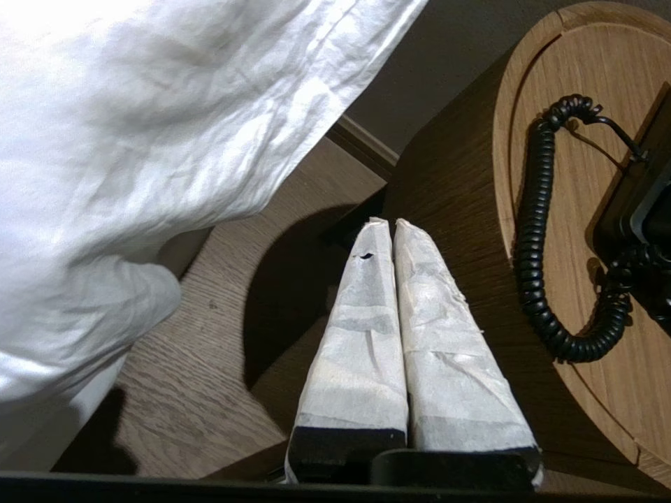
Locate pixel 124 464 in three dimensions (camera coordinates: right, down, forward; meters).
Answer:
(-0.332, 0.336, 0.715)

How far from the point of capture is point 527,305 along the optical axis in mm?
250

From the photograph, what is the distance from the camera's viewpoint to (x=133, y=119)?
16.8cm

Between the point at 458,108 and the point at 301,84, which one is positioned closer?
the point at 301,84

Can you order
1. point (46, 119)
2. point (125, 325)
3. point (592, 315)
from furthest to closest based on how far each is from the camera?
point (592, 315), point (125, 325), point (46, 119)

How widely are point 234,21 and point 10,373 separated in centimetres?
16.9

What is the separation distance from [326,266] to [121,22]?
76.9 cm

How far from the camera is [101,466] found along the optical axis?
695 mm

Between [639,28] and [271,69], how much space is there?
36.2cm

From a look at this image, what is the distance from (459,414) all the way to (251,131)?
19.8 centimetres

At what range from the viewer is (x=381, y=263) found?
105 millimetres

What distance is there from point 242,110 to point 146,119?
6.5 centimetres

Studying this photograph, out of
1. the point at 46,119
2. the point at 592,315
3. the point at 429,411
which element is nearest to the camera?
the point at 429,411

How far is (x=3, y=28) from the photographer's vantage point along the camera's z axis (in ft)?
0.446

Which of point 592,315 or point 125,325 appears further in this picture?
point 592,315

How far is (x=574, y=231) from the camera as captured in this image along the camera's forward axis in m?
0.303

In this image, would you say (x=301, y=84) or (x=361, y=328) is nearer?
(x=361, y=328)

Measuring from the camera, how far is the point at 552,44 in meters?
0.343

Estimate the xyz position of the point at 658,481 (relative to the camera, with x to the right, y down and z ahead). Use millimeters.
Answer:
(198, 142, 270)

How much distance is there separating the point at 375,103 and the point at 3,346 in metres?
0.782

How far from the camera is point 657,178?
289 mm

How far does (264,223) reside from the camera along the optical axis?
88.2 cm

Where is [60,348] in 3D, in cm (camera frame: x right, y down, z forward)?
(-11.1, 3.9, 18.5)
